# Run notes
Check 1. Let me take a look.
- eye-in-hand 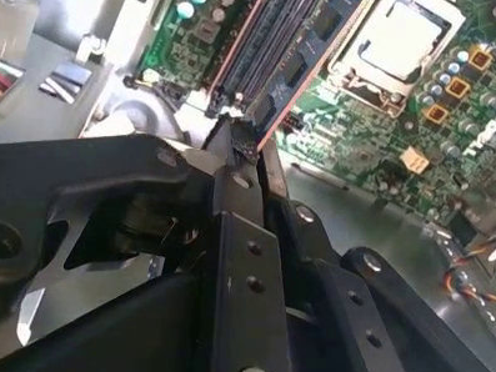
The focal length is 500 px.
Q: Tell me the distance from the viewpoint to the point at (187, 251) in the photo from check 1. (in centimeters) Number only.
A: 10.5
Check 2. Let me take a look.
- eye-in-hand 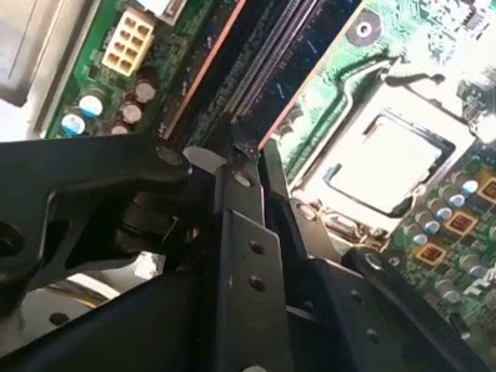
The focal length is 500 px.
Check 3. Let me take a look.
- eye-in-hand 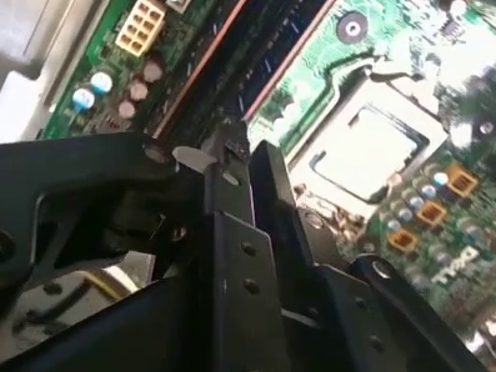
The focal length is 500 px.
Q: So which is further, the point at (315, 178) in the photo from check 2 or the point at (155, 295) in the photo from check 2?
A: point at (315, 178) in the photo from check 2
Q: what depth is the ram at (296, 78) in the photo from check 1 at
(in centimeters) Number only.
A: 14.9
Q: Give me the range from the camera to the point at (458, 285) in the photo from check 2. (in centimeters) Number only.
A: 23.4
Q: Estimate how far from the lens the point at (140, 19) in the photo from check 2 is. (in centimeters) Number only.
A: 14.8
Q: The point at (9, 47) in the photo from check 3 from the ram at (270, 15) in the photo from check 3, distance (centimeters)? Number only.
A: 10.7
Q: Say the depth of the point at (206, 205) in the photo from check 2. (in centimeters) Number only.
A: 11.2
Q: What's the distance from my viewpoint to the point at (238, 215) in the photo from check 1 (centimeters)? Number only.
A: 10.3
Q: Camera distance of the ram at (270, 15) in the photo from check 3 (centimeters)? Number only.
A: 17.5
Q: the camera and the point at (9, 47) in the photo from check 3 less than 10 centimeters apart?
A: no
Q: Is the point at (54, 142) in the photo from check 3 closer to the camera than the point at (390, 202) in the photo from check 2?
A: yes
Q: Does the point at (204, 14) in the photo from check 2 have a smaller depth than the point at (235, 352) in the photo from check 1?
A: no
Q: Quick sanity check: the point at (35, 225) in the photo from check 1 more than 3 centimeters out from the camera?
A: yes
